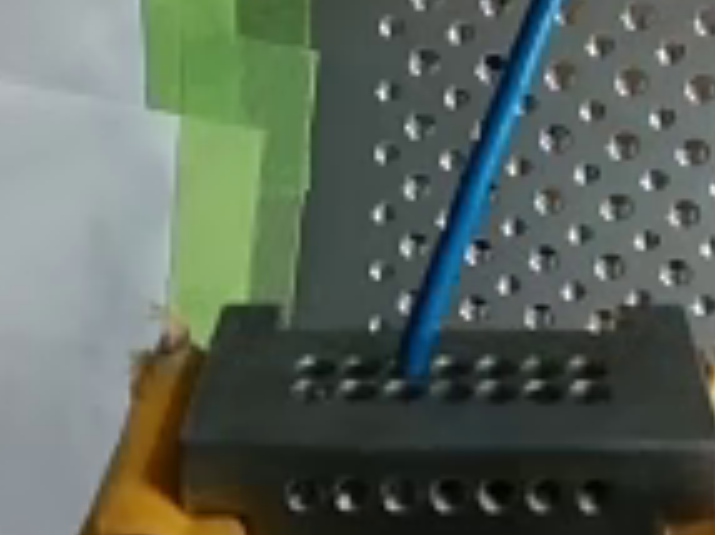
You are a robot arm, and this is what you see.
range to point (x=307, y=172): 46cm
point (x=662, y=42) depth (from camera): 42cm
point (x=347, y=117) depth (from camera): 44cm
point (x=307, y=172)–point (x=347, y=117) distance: 2cm
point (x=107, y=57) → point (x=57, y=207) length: 6cm
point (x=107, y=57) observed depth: 45cm
